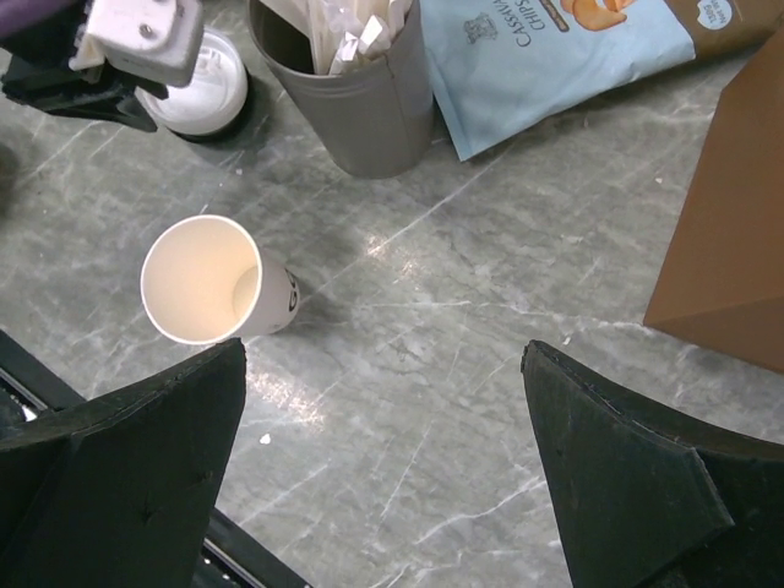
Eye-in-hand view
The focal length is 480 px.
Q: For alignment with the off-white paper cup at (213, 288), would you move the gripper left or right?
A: left
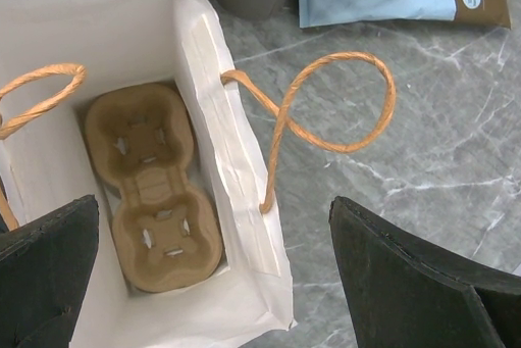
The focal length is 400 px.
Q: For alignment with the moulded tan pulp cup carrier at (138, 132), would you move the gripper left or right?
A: left
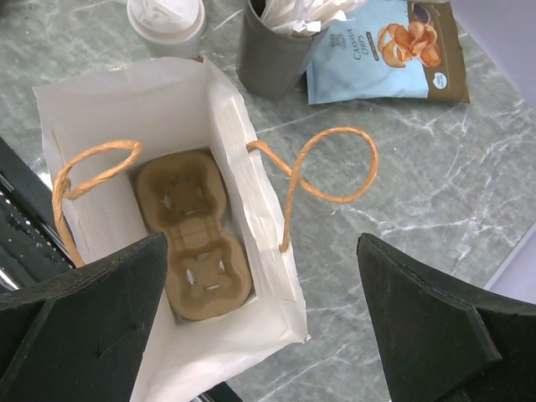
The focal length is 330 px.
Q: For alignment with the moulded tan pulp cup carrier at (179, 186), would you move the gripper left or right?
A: left
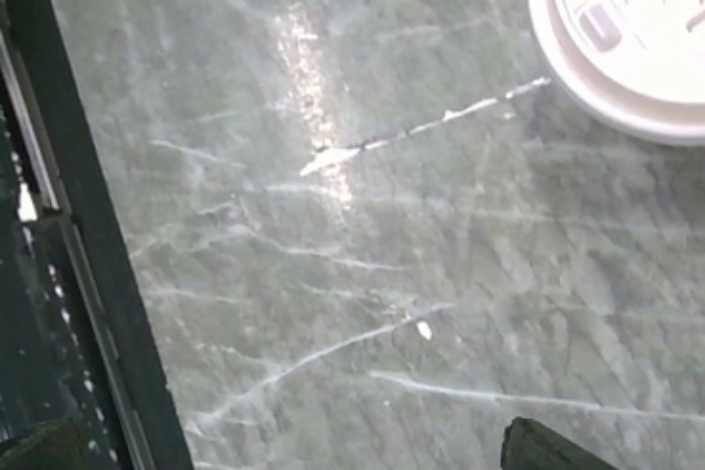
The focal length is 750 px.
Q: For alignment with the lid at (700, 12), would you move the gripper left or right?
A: right
